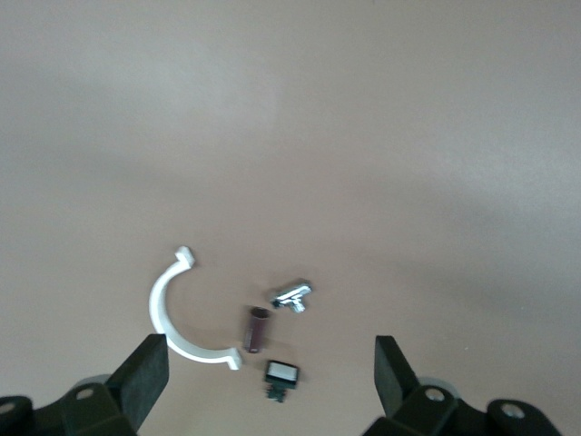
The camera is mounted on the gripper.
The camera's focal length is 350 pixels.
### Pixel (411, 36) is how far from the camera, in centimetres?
approx. 42.4 centimeters

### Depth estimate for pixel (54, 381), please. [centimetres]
approx. 59.0 centimeters

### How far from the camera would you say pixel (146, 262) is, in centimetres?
approx. 52.4 centimeters

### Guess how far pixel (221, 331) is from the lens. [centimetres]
approx. 54.0 centimeters

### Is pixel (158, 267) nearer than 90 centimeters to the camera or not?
yes

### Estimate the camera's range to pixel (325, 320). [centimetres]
approx. 52.1 centimeters

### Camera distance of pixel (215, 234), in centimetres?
approx. 50.5 centimeters

